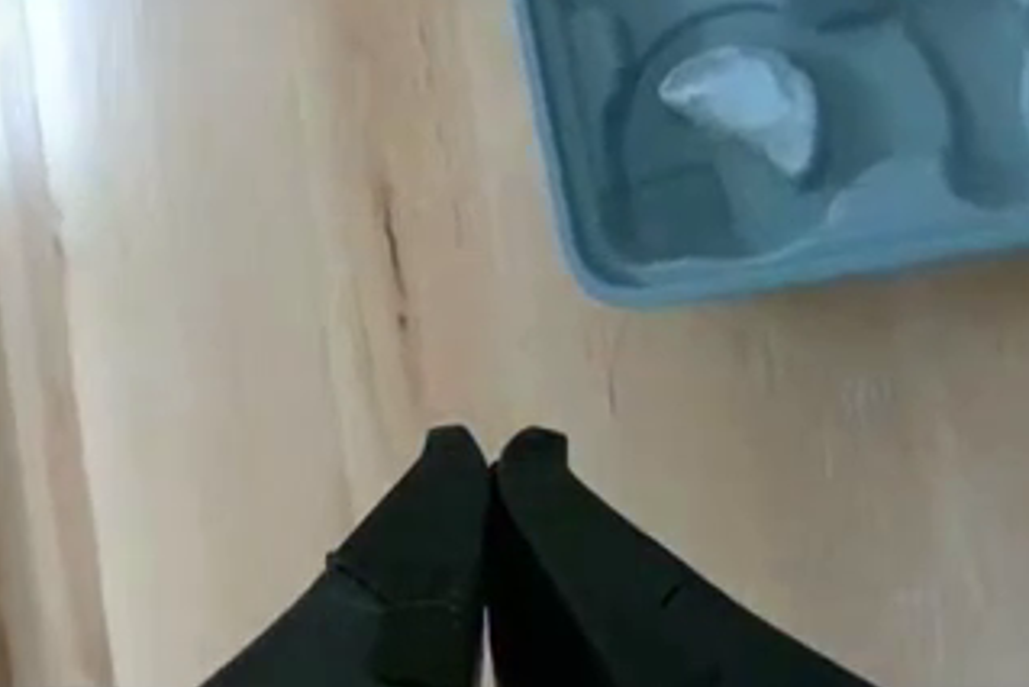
object width the white scrap @ <740, 91>: 0.6 inches
the white scrap @ <740, 91> camera range: 7.2 inches
the white scrap @ <740, 91> length: 1.0 inches
